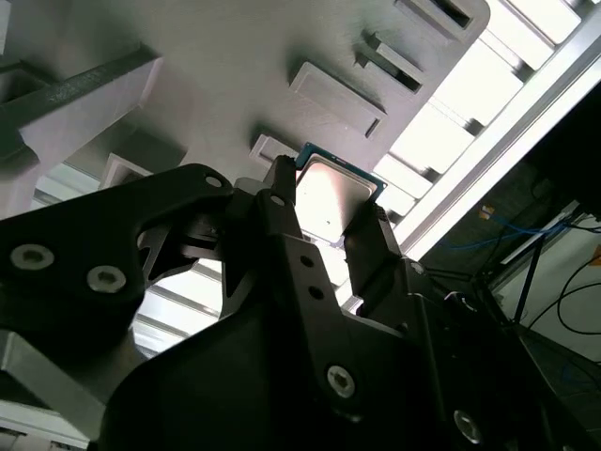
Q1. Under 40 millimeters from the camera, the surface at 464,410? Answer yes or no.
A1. no

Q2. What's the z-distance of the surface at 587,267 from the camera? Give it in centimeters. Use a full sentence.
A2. The surface at 587,267 appears at a camera distance of 118.7 centimeters.

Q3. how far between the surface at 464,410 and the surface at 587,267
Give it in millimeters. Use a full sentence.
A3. Measured point to point, the surface at 464,410 and the surface at 587,267 are 1439 millimeters apart.

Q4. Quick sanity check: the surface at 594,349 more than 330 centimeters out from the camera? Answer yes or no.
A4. no

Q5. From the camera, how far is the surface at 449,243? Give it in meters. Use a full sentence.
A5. Measured from the camera, the surface at 449,243 is 1.328 meters away.

